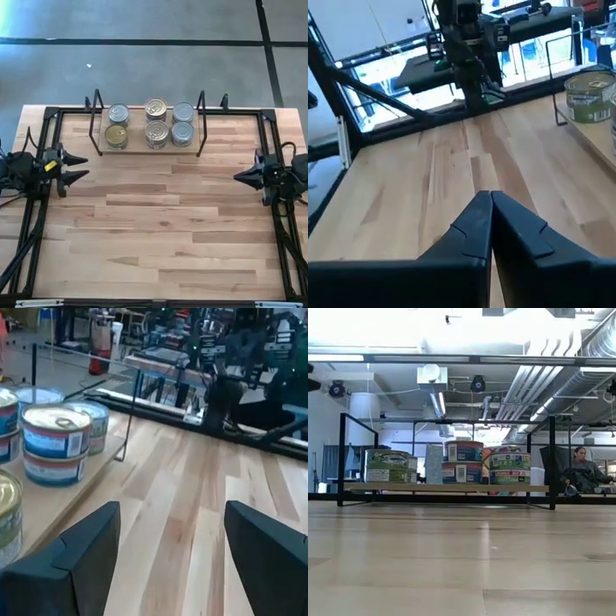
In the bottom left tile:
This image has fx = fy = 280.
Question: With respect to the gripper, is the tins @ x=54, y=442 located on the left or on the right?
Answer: Left, as far as I can tell.

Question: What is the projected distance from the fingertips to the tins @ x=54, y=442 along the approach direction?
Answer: 22.5 cm forward.

